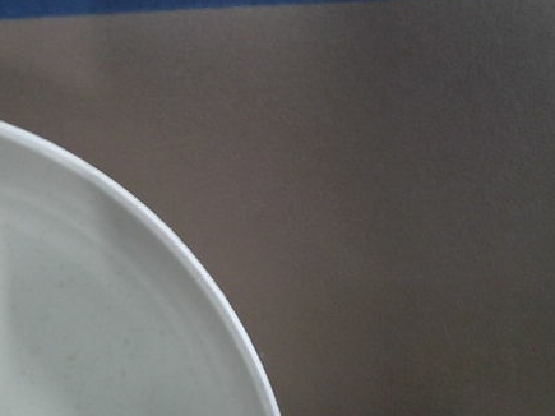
Prompt: In this picture, how far from the camera is point 540,329? Report lengths in mm. Roughly is fine.
Response: 164

Prompt: How far off is point 56,363 from whoever took this picture? Report lengths in mm. Roughly is fine.
Response: 157

Prompt: How much is the distance from point 162,232 to point 540,329? Report lengths in mm. Roughly is fine.
Response: 104

Prompt: please estimate depth for point 162,232
Report lengths in mm. Roughly is fine.
Response: 142

Prompt: Estimate how far from the lens point 388,274 is. Report lengths in mm. Roughly is fine.
Response: 161

Prompt: Depth reading at point 68,291? Report lengths in mm. Roughly is fine.
Response: 154

